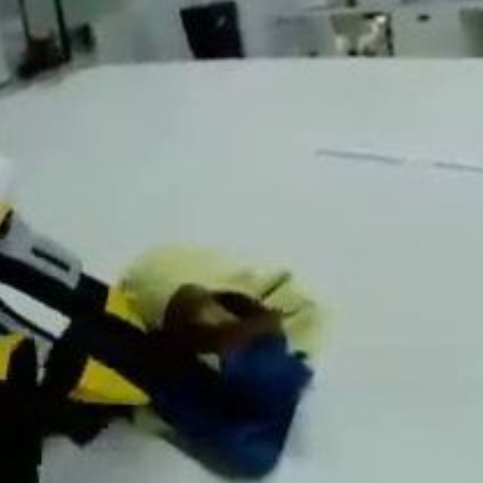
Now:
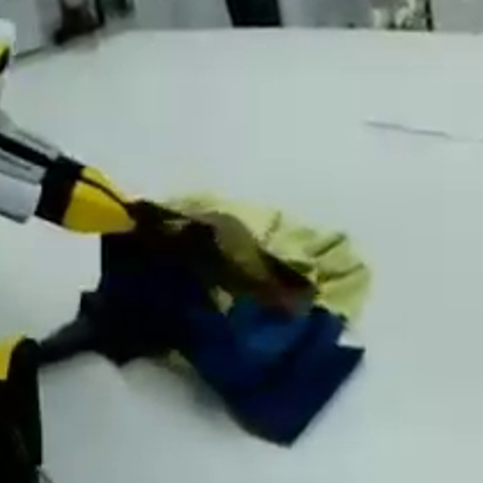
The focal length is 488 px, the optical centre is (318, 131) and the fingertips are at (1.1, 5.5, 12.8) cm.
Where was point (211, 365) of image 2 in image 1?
[173, 407]
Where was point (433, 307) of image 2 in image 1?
[389, 339]
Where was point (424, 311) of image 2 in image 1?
[380, 344]
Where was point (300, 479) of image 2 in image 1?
out of view
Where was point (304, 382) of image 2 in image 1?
[269, 419]
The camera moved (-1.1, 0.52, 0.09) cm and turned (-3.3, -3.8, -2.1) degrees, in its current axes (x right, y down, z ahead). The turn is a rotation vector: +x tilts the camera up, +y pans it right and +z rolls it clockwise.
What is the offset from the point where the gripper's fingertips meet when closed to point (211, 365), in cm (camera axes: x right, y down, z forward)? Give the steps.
Same point in image 1: (173, 407)
Lens distortion: too large to triangulate
Depth by eye: about 26.0 cm
Right of the camera: about -6.3 cm
Down from the camera: about 13.9 cm
Offset = (right, down, depth) - fingertips = (-6.3, 13.9, 26.0) - (1.1, 5.5, 12.8) = (-7.4, 8.4, 13.2) cm
Would the fingertips close on that exact spot? no
